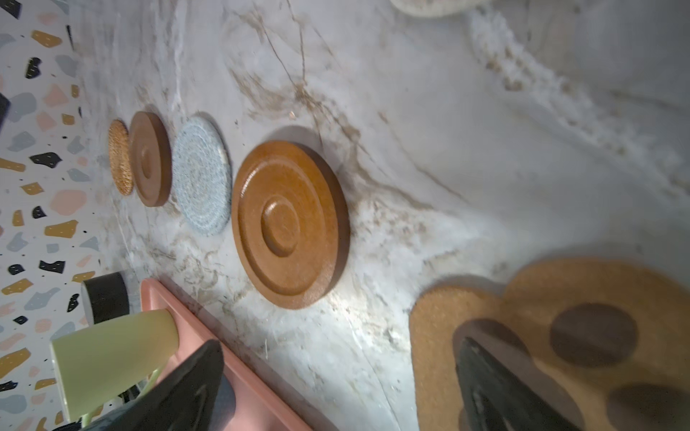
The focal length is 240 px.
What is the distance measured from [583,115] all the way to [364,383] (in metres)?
0.162

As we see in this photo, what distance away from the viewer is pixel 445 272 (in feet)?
0.374

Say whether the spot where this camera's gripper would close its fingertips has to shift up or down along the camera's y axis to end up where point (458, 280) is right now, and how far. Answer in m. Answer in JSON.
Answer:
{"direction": "up", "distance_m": 0.022}

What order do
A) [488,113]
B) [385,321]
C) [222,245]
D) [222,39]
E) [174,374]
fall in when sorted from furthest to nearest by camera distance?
1. [222,245]
2. [222,39]
3. [385,321]
4. [488,113]
5. [174,374]

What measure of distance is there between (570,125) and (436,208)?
0.174 feet

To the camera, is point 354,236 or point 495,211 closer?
point 495,211

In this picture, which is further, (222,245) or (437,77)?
(222,245)

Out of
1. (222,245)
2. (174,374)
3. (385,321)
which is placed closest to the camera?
(174,374)

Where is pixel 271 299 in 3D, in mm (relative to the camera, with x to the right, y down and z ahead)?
(-50, 59, 178)

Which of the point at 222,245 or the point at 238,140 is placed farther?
the point at 222,245

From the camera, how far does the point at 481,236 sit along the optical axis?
10.4cm

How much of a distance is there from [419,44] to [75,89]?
0.790 m

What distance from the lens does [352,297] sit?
0.488 ft

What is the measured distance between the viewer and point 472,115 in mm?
101

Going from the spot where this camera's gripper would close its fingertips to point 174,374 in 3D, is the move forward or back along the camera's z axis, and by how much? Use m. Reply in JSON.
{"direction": "back", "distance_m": 0.021}

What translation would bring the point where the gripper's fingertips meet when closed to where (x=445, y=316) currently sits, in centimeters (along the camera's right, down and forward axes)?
(4.9, -0.7, 1.6)

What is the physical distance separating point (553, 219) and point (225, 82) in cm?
23.0

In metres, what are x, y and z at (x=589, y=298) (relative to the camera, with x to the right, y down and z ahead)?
(0.084, 0.027, 0.081)

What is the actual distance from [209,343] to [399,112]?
12.3 cm

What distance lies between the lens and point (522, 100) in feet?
0.299

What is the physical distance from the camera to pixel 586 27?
0.262 feet

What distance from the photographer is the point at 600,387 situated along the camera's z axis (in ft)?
0.272

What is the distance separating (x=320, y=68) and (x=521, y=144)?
11.1 cm

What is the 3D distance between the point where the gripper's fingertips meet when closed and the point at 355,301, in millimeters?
54

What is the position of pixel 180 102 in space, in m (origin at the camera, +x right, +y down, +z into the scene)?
(-0.164, -0.107, 0.249)

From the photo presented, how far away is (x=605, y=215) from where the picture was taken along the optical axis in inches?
3.21

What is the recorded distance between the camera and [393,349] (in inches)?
5.34
